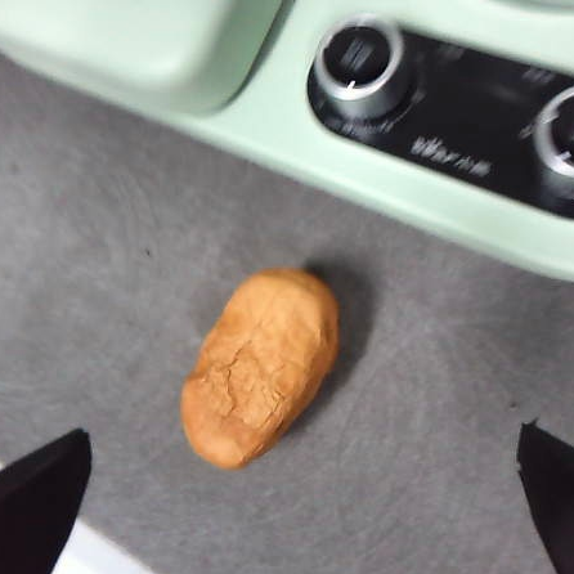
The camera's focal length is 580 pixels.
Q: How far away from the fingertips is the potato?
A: 4.7 inches.
